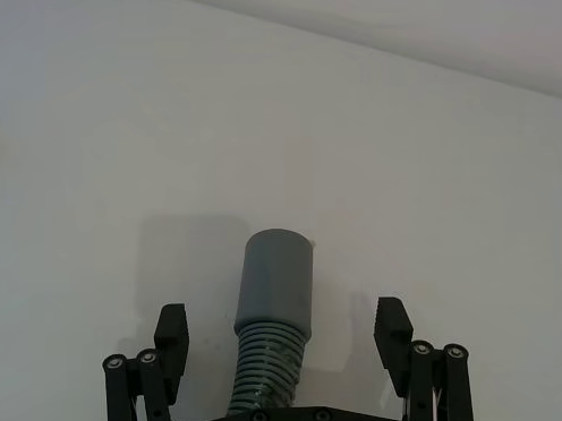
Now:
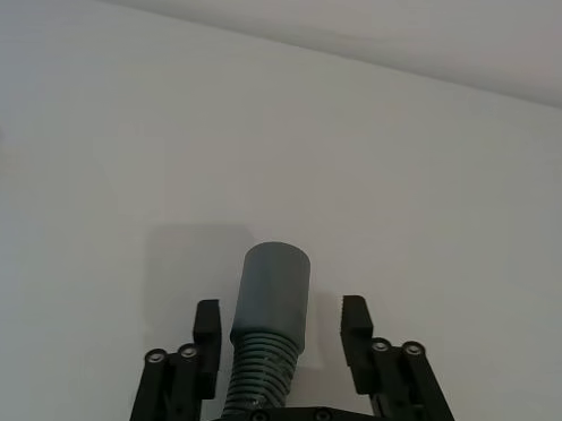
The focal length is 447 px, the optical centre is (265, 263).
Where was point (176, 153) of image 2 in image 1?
[177, 141]
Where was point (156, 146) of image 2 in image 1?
[157, 134]
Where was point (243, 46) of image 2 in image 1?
[245, 33]
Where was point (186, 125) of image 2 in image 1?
[187, 112]
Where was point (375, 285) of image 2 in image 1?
[380, 278]
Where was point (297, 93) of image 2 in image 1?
[301, 81]
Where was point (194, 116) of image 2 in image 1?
[195, 103]
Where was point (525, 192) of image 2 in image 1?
[533, 184]
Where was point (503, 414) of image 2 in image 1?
[511, 410]
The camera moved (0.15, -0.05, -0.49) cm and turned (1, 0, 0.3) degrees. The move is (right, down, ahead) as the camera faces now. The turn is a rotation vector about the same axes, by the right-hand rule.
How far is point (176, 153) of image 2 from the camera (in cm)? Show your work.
Same point in image 1: (177, 141)
Lens distortion: small
Corrected for the turn = (177, 141) rotated by (-1, 0, -0.3) degrees = (177, 150)
Disparity in y = 150 - 153 = -3 px, too small to triangulate
Depth by eye ≈ 26.1 cm
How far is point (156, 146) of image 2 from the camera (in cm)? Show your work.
Same point in image 1: (157, 134)
Lens distortion: small
Corrected for the turn = (157, 134) rotated by (-1, 0, -0.3) degrees = (157, 143)
Disparity in y = 143 - 146 = -3 px, too small to triangulate
Depth by eye ≈ 26.4 cm
